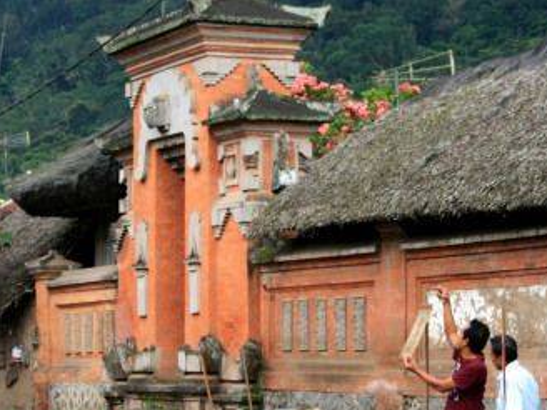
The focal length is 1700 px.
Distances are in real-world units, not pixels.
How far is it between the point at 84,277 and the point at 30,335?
3.11 m

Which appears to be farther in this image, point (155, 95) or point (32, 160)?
point (32, 160)

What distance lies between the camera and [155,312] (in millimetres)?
23504

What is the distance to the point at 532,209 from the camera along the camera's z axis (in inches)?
638

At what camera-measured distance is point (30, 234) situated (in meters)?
30.4

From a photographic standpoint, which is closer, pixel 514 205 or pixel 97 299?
pixel 514 205

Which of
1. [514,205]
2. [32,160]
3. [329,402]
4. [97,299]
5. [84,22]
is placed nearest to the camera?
[514,205]

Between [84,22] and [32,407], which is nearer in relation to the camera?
[32,407]

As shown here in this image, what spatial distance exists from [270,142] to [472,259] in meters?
4.50

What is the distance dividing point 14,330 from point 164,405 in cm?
718

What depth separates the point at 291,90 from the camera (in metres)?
22.4

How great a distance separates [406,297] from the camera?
61.6ft

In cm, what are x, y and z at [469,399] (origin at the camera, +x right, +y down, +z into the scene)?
(157, 156, 1370)

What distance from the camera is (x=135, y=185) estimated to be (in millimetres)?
24070

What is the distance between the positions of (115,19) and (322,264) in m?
43.8

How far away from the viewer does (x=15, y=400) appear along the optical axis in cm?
2929

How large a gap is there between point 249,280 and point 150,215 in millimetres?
2590

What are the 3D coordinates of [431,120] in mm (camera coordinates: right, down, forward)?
(1832, -979, 19949)

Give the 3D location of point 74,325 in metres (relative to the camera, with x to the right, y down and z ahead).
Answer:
(-3.09, 1.87, 26.16)

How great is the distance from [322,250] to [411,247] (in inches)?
74.2

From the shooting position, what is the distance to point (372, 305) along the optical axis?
19.5 metres

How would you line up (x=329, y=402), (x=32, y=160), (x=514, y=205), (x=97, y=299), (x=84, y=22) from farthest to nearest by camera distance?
(x=84, y=22)
(x=32, y=160)
(x=97, y=299)
(x=329, y=402)
(x=514, y=205)

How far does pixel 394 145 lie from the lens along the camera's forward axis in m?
19.9
